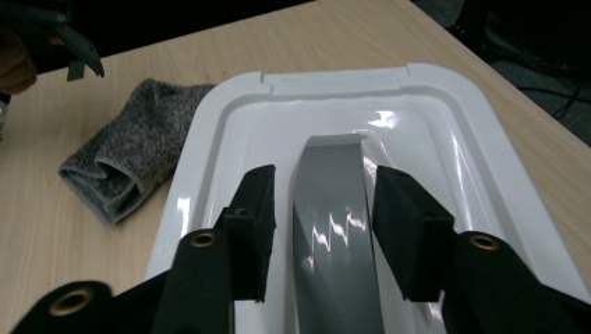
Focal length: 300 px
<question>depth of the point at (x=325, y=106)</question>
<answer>roughly 0.201 m</answer>
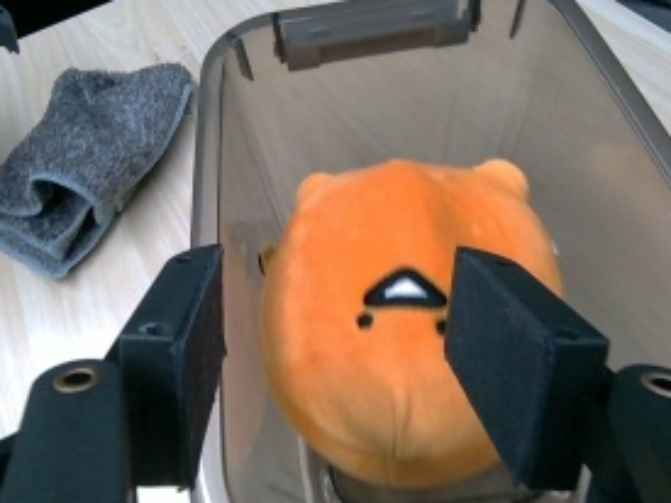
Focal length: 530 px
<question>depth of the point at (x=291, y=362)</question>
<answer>roughly 0.190 m</answer>
